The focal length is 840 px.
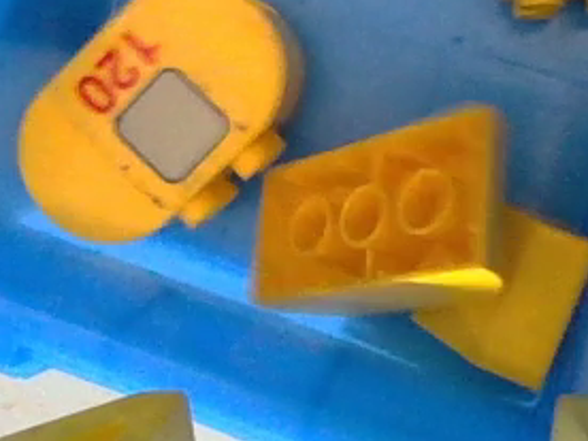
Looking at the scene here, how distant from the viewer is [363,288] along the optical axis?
0.540ft

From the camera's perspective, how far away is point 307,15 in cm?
19.8

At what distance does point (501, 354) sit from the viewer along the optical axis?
0.17m

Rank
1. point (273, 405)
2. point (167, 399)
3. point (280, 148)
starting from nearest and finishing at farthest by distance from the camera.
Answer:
1. point (167, 399)
2. point (273, 405)
3. point (280, 148)

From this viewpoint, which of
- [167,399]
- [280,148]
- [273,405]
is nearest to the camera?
[167,399]

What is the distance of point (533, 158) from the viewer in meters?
0.19

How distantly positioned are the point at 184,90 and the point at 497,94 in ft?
0.24

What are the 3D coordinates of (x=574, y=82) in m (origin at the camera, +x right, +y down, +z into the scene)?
(0.065, -0.032, 0.188)

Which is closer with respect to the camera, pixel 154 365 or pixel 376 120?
pixel 154 365

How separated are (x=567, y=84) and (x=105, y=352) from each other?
11.6 cm

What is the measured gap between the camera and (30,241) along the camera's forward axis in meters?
0.19

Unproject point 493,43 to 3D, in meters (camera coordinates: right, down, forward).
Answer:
(0.047, -0.041, 0.191)

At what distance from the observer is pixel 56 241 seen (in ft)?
0.64

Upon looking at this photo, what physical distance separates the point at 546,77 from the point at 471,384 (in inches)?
2.82

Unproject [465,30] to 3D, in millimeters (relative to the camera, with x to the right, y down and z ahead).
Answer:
(40, -45, 191)

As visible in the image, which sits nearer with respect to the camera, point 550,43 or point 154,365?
point 154,365

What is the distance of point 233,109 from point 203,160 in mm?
12

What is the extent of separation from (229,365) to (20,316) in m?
0.04

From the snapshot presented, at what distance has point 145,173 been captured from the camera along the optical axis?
17.7 cm

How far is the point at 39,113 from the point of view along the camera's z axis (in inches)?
7.09

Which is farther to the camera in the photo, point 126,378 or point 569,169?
point 569,169

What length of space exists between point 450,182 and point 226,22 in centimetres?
5.7

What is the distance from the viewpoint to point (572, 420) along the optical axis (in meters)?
0.09
